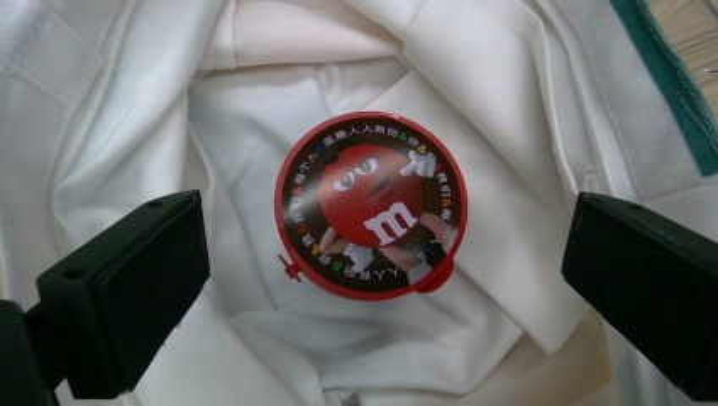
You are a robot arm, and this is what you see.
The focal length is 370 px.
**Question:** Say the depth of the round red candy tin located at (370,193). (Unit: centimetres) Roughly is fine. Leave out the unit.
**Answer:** 12

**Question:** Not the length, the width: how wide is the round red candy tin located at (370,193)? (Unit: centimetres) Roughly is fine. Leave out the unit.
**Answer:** 6

